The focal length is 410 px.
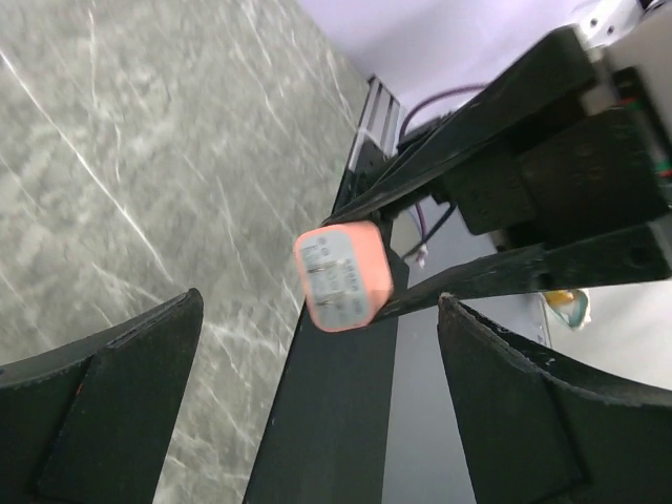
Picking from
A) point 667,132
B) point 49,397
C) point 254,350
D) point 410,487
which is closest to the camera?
point 49,397

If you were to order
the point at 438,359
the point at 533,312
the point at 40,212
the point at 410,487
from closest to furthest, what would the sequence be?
the point at 40,212
the point at 410,487
the point at 438,359
the point at 533,312

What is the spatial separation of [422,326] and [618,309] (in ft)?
2.44

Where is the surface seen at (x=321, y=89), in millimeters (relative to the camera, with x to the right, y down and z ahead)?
(-17, -215, 535)

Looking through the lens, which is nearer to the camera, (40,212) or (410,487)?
(40,212)

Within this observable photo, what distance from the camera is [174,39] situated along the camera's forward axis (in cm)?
37.1

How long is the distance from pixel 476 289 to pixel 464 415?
0.07m

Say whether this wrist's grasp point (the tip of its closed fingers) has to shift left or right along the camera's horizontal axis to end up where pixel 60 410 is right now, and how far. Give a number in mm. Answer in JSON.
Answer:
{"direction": "left", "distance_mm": 43}

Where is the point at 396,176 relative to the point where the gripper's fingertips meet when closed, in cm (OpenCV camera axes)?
(3.2, -5.1, 2.7)

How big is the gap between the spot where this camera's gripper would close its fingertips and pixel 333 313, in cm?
1.9

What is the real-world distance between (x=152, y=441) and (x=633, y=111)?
0.18m

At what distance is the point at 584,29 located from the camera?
395 millimetres

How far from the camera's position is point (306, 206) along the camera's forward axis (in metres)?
0.41

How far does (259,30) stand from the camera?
48.5 centimetres

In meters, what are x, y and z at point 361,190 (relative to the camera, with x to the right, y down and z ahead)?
(0.032, -0.075, 0.484)

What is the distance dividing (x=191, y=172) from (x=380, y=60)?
0.46 m

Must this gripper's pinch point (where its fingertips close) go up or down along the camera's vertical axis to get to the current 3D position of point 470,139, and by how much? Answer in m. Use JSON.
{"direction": "up", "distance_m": 0.063}

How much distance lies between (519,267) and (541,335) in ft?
2.02

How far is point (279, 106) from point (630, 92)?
0.36 meters

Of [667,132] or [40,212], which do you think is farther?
[40,212]

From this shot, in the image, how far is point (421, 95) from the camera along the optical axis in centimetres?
69.8

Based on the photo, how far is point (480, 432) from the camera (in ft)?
0.35

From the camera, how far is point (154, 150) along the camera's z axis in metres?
0.30

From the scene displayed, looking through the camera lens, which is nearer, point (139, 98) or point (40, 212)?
point (40, 212)

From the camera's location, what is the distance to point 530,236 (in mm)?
195

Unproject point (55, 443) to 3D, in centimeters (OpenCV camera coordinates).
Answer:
(-4.8, 3.3, 7.1)

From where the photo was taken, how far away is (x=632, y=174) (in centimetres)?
14.2
